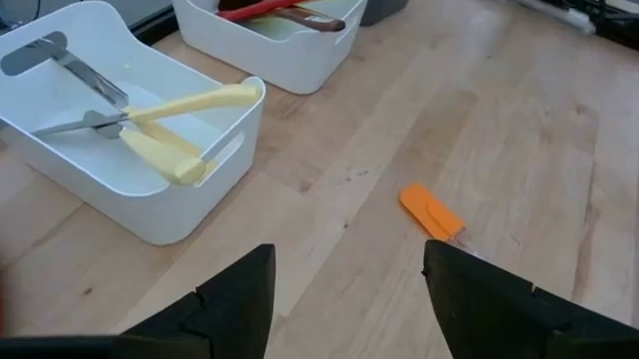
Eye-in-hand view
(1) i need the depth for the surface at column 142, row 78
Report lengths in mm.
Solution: 360
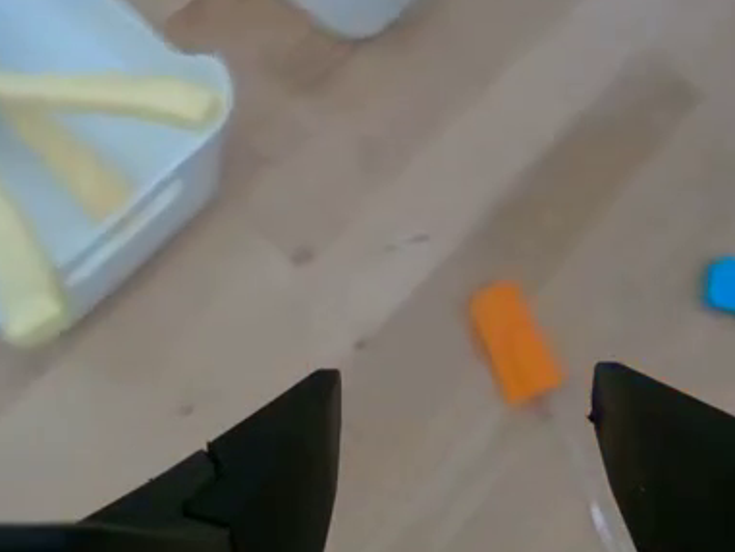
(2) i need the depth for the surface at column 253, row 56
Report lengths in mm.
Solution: 329
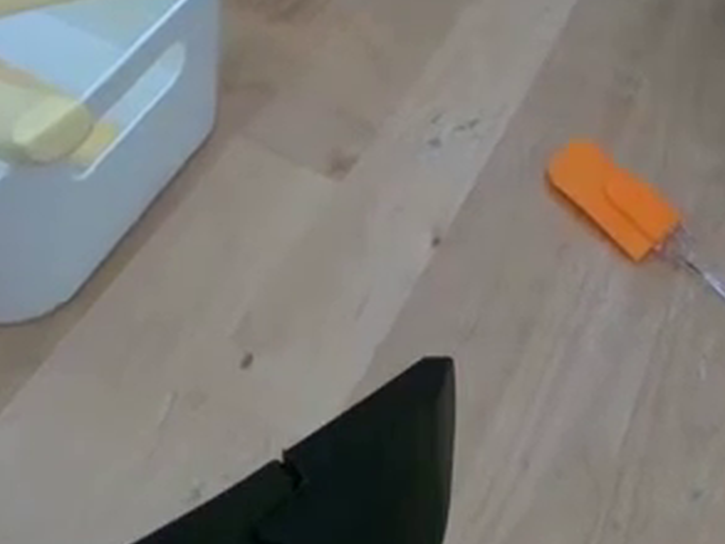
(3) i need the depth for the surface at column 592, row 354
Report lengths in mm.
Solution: 293
